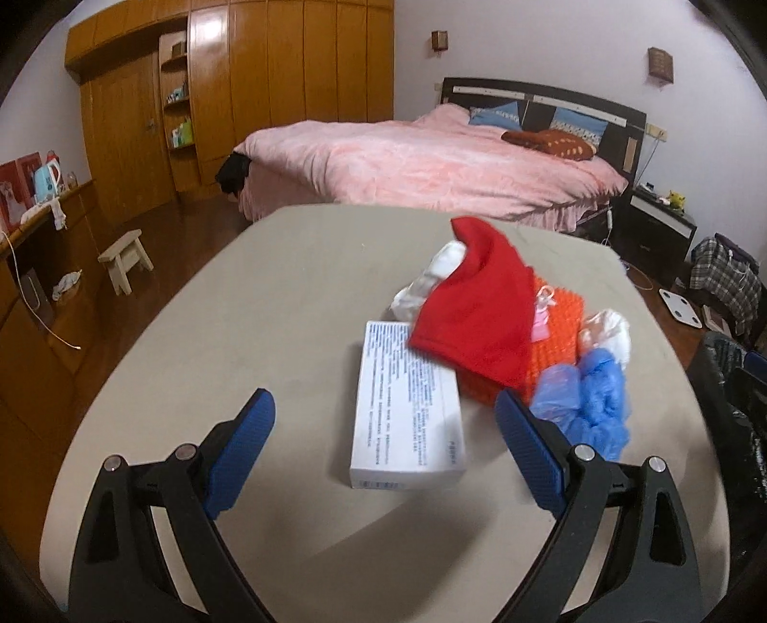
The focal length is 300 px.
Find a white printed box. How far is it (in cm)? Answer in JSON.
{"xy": [405, 408], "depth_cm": 14.6}
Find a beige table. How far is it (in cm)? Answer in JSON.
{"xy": [297, 307], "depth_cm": 25.8}
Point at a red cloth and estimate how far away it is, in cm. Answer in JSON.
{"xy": [477, 312], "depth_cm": 17.0}
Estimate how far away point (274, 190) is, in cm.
99.0
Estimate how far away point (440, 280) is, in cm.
18.8
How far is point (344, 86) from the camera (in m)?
2.511
